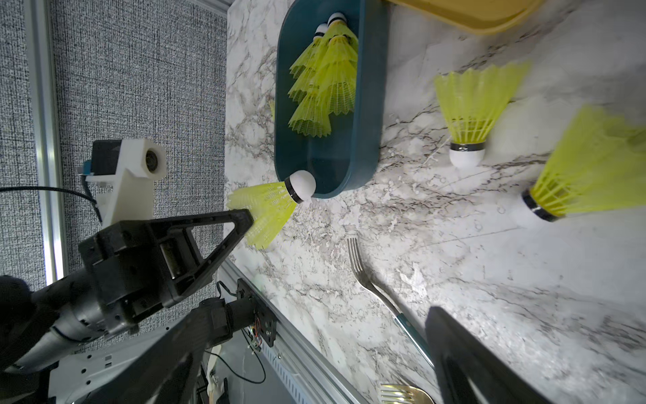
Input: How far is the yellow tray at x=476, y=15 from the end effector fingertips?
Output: 27.1cm
